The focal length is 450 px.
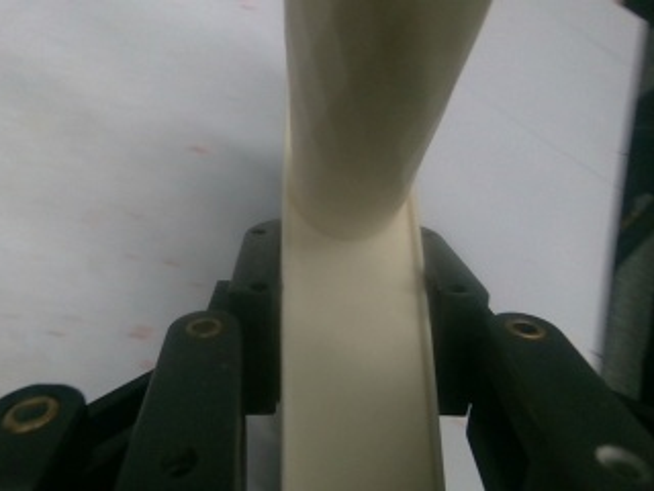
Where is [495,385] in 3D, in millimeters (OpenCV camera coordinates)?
(25, 21, 68)

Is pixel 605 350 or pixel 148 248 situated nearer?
pixel 148 248

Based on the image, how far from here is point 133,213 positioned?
0.152 meters

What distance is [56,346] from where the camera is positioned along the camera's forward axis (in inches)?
5.14

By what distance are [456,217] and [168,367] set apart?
0.551 feet

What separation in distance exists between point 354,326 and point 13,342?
0.109 meters

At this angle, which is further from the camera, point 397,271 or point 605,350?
point 605,350

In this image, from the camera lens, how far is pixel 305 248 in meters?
0.093

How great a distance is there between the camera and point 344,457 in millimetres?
72

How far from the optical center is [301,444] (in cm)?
7.2

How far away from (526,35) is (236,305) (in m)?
0.272

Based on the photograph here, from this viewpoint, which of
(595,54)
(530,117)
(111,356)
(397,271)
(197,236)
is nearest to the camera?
(397,271)

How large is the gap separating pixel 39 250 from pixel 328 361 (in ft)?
0.363

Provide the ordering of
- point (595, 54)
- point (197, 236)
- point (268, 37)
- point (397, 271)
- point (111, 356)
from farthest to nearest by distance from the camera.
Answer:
point (595, 54) → point (268, 37) → point (197, 236) → point (111, 356) → point (397, 271)

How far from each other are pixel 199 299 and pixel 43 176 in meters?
0.067

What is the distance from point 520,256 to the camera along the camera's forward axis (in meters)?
0.212

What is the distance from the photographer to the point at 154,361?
0.140 meters

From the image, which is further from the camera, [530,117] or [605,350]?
[530,117]

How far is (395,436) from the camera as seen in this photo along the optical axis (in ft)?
0.241

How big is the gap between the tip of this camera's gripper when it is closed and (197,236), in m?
0.068

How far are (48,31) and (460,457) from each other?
0.223 meters

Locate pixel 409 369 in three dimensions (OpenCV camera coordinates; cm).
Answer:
(1.4, 2.2, 7.9)

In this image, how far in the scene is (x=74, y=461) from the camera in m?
0.054

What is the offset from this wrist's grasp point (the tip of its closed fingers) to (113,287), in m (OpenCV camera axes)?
(-0.073, 0.007, 0.029)

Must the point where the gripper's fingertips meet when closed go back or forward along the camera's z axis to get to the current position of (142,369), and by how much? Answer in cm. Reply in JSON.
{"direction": "forward", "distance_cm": 2.5}

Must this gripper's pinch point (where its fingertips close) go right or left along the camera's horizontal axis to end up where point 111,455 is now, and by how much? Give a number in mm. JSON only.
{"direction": "left", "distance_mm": 33}

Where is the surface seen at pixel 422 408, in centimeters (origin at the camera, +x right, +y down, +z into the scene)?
(1.6, 2.7, 7.6)
